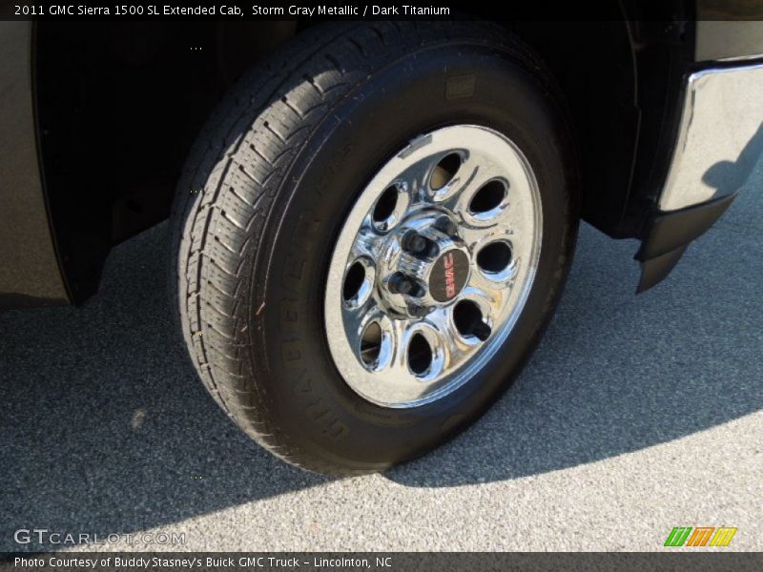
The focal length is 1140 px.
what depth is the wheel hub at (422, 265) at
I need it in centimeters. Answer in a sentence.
The distance from the camera to the wheel hub at (422, 265) is 182.3 cm.
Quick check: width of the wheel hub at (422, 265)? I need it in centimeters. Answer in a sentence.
The wheel hub at (422, 265) is approximately 18.1 cm in width.
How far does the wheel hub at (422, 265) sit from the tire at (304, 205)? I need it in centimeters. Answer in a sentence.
Taking depth into account, the tire at (304, 205) and the wheel hub at (422, 265) are 30.6 cm apart.
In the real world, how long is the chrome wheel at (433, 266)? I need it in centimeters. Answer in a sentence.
Physically, the chrome wheel at (433, 266) is about 47.9 cm in length.
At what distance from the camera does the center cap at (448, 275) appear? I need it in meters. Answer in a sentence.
The z-distance from the camera to the center cap at (448, 275) is 1.867 m.
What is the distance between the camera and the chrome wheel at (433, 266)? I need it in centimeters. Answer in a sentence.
The estimated depth of the chrome wheel at (433, 266) from the camera is 183.0 cm.
